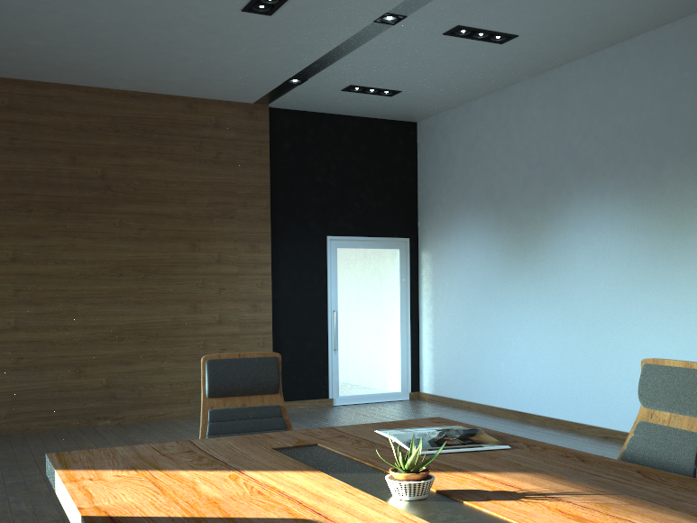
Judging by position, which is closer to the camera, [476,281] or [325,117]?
[476,281]

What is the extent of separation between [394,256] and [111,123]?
12.7ft

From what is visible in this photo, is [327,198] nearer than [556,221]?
No

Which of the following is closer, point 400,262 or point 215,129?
point 215,129

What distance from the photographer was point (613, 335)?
7481mm

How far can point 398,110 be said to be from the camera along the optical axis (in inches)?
399

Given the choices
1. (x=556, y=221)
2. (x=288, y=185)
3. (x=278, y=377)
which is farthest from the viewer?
(x=288, y=185)

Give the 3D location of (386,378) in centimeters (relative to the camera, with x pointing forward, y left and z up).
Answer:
(1048, -50, -155)

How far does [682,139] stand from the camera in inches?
269

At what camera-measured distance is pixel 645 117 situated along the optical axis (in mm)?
7212

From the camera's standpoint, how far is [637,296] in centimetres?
723

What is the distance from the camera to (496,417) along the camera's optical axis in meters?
8.90

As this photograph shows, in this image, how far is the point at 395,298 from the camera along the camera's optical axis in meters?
10.6

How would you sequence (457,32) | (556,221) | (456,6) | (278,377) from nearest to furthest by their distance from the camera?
1. (278,377)
2. (456,6)
3. (457,32)
4. (556,221)

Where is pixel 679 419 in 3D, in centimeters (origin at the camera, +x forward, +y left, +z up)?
(305, -129, -61)

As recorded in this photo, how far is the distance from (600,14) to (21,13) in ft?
15.6

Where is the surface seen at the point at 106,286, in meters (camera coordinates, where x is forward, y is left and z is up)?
(8.88, 2.66, -0.28)

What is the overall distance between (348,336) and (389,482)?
26.2 ft

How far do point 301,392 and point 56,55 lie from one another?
4.70 metres

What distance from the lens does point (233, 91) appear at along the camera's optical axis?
9.17 meters

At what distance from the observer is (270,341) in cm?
967

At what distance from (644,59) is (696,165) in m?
1.18

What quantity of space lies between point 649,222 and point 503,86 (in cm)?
265
